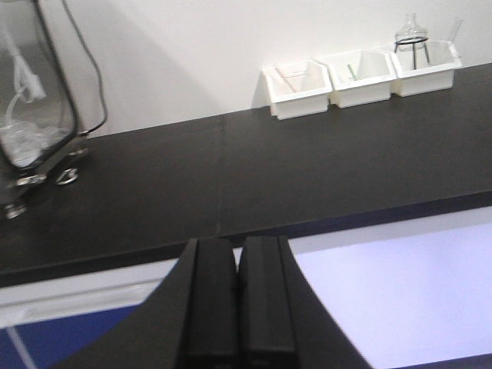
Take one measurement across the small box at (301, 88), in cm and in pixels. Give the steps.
Physical size ≈ 15.4 cm
Edge pixels: (269, 94), (330, 83)
Apparent size = √((330 - 269)² + (94 - 83)²) = 62 px
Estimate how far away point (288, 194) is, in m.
0.587
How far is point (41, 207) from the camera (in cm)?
72.9
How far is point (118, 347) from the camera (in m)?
0.072
